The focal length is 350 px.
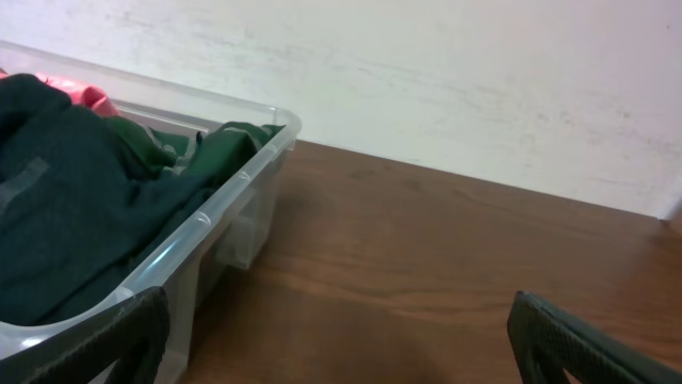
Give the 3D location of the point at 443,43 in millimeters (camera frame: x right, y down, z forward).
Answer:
(161, -224, 523)

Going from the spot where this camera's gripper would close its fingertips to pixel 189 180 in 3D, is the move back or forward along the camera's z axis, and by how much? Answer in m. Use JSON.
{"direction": "forward", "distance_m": 0.107}

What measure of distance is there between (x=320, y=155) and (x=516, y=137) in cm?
33.1

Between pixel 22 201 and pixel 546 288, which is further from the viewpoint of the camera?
pixel 546 288

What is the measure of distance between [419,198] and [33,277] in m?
0.448

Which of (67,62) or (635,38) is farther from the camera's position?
(635,38)

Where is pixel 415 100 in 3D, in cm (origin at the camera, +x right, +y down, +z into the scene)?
(12.7, -14.7, 56.8)

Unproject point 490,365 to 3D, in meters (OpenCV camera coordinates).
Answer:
(0.130, 0.149, 0.293)

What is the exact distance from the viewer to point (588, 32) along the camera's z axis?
49.7 cm

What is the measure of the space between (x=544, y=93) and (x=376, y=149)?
0.916ft

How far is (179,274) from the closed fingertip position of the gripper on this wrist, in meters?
0.099

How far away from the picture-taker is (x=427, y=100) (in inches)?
22.28

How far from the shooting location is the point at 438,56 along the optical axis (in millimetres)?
532

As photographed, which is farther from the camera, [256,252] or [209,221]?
[256,252]

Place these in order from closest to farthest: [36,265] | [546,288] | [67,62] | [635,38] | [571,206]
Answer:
1. [36,265]
2. [67,62]
3. [546,288]
4. [635,38]
5. [571,206]

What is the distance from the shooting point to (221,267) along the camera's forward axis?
31.5 cm

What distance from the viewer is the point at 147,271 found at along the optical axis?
0.475 ft

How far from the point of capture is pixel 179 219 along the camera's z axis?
18.0 cm

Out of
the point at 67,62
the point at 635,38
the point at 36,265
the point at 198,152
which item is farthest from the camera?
the point at 635,38

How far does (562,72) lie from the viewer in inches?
20.68

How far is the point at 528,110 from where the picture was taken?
1.825 feet

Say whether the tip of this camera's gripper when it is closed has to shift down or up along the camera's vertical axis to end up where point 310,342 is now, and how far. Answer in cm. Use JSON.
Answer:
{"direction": "down", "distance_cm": 8.9}

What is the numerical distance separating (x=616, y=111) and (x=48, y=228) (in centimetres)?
71.0

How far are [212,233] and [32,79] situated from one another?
0.605 feet

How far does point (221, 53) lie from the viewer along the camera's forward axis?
22.12 inches

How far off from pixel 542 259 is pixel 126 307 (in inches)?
19.05

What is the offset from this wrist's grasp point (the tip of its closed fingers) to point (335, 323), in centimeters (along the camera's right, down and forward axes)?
(-0.2, 8.1, 20.7)
